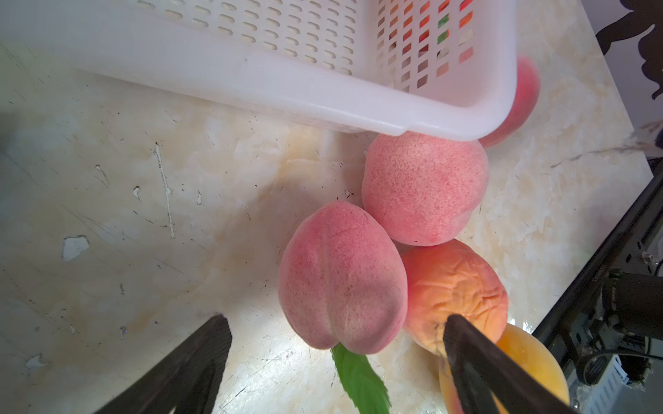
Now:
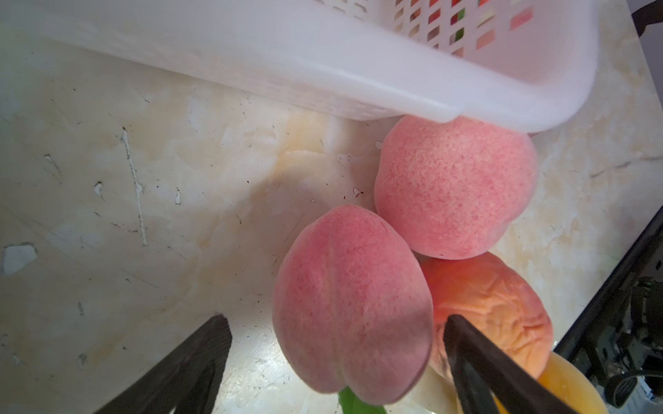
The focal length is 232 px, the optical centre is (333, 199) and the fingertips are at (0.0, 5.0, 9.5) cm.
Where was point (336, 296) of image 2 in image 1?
[327, 268]
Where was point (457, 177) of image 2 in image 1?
[421, 176]
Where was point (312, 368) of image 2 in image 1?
[310, 326]
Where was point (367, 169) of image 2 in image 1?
[357, 173]
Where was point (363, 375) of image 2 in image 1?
[349, 326]
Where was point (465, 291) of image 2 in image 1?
[436, 270]
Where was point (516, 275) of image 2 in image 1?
[480, 258]
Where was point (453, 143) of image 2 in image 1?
[418, 150]
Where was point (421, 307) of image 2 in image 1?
[394, 276]
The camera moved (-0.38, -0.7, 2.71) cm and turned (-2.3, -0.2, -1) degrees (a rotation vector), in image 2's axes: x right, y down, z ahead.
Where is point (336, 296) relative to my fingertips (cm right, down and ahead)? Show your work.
Match in image 1: (327, 268)
Lens distortion: small
Corrected for the turn = (327, 268) rotated by (2.3, 0.2, 1) degrees = (327, 258)
Parallax in y = 258 − 296 = -38 px
Pixels from centre = 258 − 199 = 59 px
Depth = (focal length × move down − pixels from centre × move ahead) ÷ parallax = (232 × (-0.7) − 59 × 2.71) ÷ (-38) = (-162.4 − 159.89) ÷ (-38) = -322.29 ÷ (-38) = 8.5 cm
Right of the camera ≈ 0.1 cm
Down from the camera ≈ 3.3 cm
Offset = (right, down, depth) − fingertips = (0.1, 3.3, 8.5) − (0.0, 5.0, 9.5) = (0.1, -1.7, -1.0) cm
Between the fingers? no
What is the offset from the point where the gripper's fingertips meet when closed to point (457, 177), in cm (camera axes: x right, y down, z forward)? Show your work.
Match in image 1: (421, 176)
Lens distortion: small
Corrected for the turn = (421, 176) rotated by (2.3, 0.2, 1) degrees = (423, 168)
Parallax in x = 423 − 457 = -34 px
Pixels from centre = 423 − 333 = 90 px
Depth = (focal length × move right − pixels from centre × move ahead) ÷ parallax = (232 × (-0.38) − 90 × 2.71) ÷ (-34) = (-88.16 − 243.9) ÷ (-34) = -332.06 ÷ (-34) = 9.8 cm
Right of the camera = (x − centre x) × depth ÷ focal length = (457 − 333) × 9.8 ÷ 232 = 5.2 cm
Down from the camera = (y − centre y) × depth ÷ focal length = (177 − 199) × 9.8 ÷ 232 = -0.9 cm
Offset = (right, down, depth) − fingertips = (5.2, -0.9, 9.8) − (0.0, 5.0, 9.5) = (5.2, -5.9, 0.3) cm
Between the fingers? no
